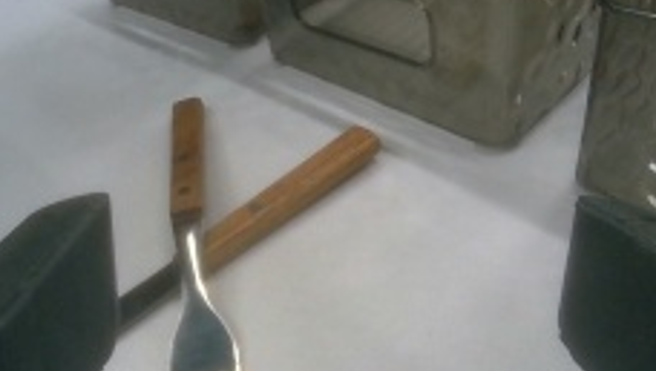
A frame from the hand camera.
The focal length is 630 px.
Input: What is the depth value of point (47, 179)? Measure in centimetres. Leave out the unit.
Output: 29.9
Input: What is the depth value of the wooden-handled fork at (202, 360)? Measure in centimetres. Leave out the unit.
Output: 20.8
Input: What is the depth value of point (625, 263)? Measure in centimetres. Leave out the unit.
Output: 8.6
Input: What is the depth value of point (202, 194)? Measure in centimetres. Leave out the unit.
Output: 25.1
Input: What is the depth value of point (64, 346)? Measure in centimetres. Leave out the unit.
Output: 7.6
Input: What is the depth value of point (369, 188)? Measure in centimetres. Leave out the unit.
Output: 26.4
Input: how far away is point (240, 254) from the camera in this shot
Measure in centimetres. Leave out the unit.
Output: 24.5
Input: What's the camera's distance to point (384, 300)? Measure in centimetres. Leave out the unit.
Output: 22.1
